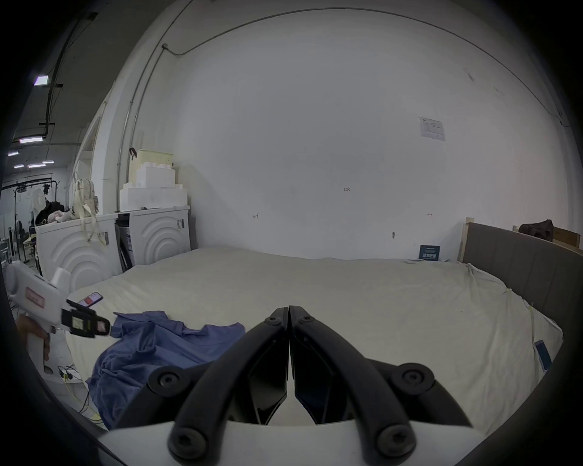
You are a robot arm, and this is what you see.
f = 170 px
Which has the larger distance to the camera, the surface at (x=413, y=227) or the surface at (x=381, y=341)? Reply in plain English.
The surface at (x=413, y=227) is farther.

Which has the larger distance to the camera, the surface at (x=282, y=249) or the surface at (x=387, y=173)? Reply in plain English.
The surface at (x=282, y=249) is farther.

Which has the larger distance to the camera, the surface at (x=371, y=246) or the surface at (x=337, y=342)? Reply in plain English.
The surface at (x=371, y=246) is farther.

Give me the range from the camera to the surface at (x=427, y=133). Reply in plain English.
That's 82.8 centimeters.

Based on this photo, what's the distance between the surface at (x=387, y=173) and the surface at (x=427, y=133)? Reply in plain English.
About 47.3 centimeters, straight-line.

